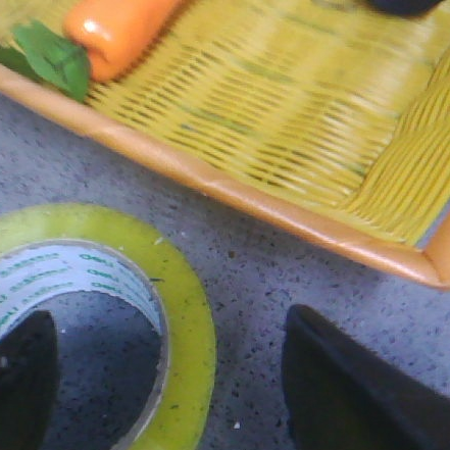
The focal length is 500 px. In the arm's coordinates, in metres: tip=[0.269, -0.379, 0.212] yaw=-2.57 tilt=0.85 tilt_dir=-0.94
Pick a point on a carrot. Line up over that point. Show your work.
Carrot: pixel (116, 30)
Spot straight below the gripper: (167, 397)
Offset right in the picture ≈ -0.027 m
Offset up in the picture ≈ 0.170 m
Picture right, in the arm's axes = (cos(yaw), sin(yaw)) = (cos(-2.57), sin(-2.57)) = (-0.841, -0.541)
Picture up, in the arm's axes = (-sin(yaw), cos(yaw)) = (0.541, -0.841)
Move = offset right × picture right + offset up × picture up = -0.027 × (-0.841, -0.541) + 0.170 × (0.541, -0.841) = (0.115, -0.128) m
New position = tip + move = (0.269, -0.379) + (0.115, -0.128) = (0.384, -0.507) m
Distance to move = √(0.115² + (-0.128)²) = 0.172 m
Lined up to begin with (within 0.02 m)? 0.172 ≥ 0.02, so no
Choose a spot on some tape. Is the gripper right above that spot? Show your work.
Tape: pixel (37, 254)
Spot straight below the gripper: (167, 397)
Offset right in the picture ≈ -0.047 m
Offset up in the picture ≈ 0.048 m
Picture right, in the arm's axes = (cos(yaw), sin(yaw)) = (cos(-2.57), sin(-2.57)) = (-0.841, -0.541)
Picture up, in the arm's axes = (-sin(yaw), cos(yaw)) = (0.541, -0.841)
Move = offset right × picture right + offset up × picture up = -0.047 × (-0.841, -0.541) + 0.048 × (0.541, -0.841) = (0.065, -0.015) m
New position = tip + move = (0.269, -0.379) + (0.065, -0.015) = (0.334, -0.394) m
Distance to move = √(0.065² + (-0.015)²) = 0.067 m
Lined up (within 0.02 m)? 0.067 ≥ 0.02, so no
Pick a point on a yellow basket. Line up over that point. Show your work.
Yellow basket: pixel (332, 117)
Spot straight below the gripper: (167, 397)
Offset right in the picture ≈ 0.079 m
Offset up in the picture ≈ 0.142 m
Picture right, in the arm's axes = (cos(yaw), sin(yaw)) = (cos(-2.57), sin(-2.57)) = (-0.841, -0.541)
Picture up, in the arm's axes = (-sin(yaw), cos(yaw)) = (0.541, -0.841)
Move = offset right × picture right + offset up × picture up = 0.079 × (-0.841, -0.541) + 0.142 × (0.541, -0.841) = (0.010, -0.162) m
New position = tip + move = (0.269, -0.379) + (0.010, -0.162) = (0.279, -0.541) m
Distance to move = √(0.010² + (-0.162)²) = 0.162 m
Lined up to begin with (within 0.02 m)? 0.162 ≥ 0.02, so no
